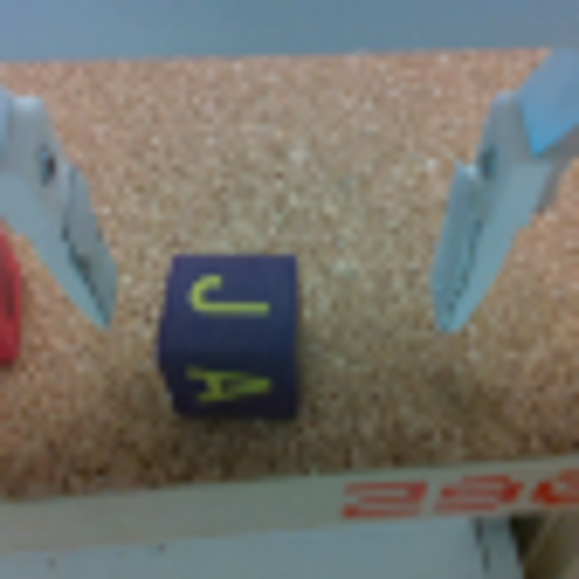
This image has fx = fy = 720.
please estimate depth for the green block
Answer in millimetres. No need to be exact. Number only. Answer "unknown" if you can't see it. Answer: unknown
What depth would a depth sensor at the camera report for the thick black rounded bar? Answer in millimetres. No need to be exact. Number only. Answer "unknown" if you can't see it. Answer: unknown
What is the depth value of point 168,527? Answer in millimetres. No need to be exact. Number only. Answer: 214
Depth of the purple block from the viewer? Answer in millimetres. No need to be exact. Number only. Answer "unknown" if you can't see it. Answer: 174
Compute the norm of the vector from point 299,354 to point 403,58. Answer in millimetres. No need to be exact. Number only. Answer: 164
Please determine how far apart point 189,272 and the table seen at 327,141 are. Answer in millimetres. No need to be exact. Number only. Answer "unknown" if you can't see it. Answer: 112
